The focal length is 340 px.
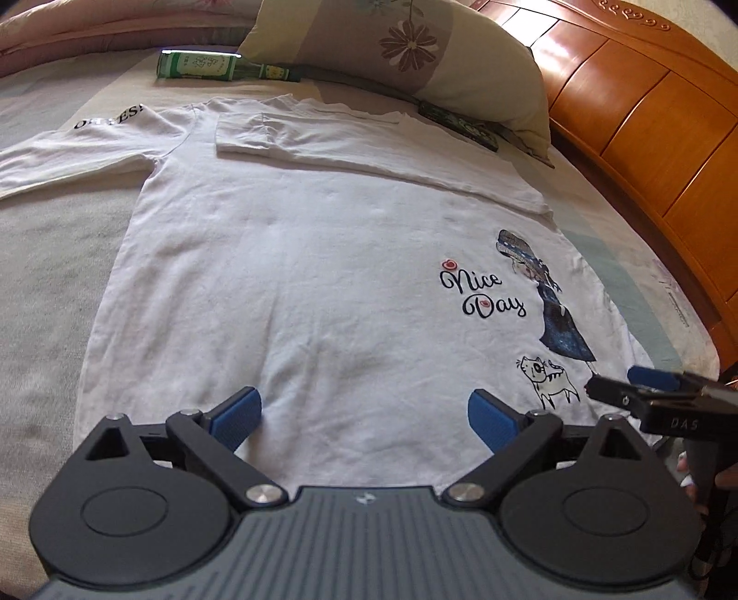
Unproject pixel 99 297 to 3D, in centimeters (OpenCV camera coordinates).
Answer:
(-15.1, -0.8, 15.3)

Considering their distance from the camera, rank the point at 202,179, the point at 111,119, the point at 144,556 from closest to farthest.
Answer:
1. the point at 144,556
2. the point at 202,179
3. the point at 111,119

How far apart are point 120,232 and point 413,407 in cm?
21.6

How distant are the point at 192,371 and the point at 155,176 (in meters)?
0.177

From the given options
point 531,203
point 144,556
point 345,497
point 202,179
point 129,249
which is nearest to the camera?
point 144,556

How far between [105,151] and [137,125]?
63mm

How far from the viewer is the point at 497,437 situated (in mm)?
110

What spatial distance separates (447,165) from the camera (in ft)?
1.272

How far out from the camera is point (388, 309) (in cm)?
21.5

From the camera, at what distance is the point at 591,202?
575mm

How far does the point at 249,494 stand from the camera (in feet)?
0.197

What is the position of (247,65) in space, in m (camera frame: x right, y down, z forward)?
(-0.188, -0.395, 0.424)

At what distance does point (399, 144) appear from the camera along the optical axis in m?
0.389

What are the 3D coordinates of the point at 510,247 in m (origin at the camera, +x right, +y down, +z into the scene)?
(0.146, -0.064, 0.318)

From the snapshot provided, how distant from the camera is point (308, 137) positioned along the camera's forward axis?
33.4 centimetres

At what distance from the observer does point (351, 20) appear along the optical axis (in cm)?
42.9

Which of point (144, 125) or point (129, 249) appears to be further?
point (144, 125)

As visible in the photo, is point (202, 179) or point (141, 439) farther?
point (202, 179)

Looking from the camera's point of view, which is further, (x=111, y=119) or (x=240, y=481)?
(x=111, y=119)

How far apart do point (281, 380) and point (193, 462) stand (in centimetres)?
9.2

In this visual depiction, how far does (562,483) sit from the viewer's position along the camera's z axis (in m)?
0.055

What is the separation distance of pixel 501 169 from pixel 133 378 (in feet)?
1.678

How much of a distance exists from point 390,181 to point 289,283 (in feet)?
0.576
